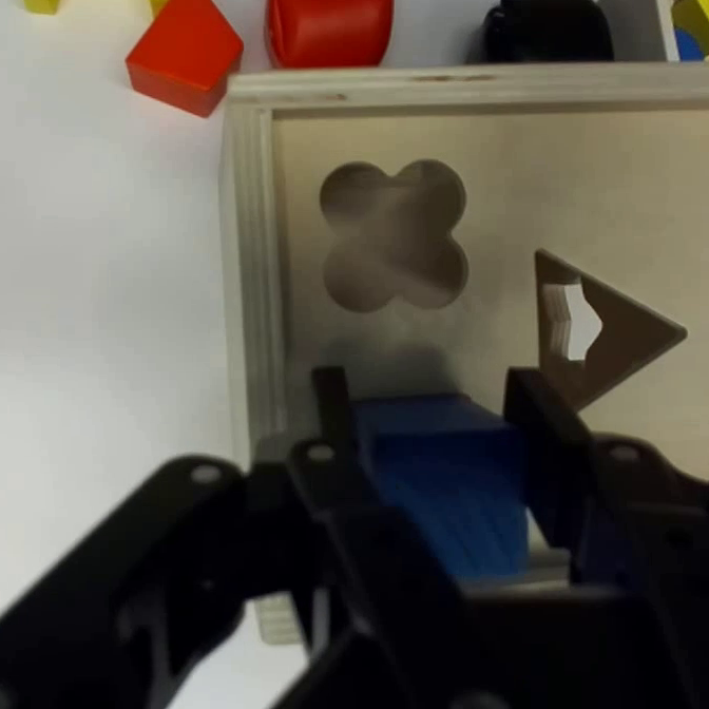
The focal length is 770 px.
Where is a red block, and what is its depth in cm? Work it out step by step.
Position in the image: (186, 53)
Edges: (158, 100), (221, 13)
Size in the image = √((221 - 158)² + (100 - 13)²) = 107 px
Physical size ≈ 4.1 cm
Distance = focal length × physical size / size in the image = 770 × 4.1 / 107 = 29.5 cm
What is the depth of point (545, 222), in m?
0.203
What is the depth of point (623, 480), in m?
0.118
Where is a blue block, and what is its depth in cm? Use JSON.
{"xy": [443, 452], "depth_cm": 15.6}
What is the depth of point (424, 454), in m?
0.156
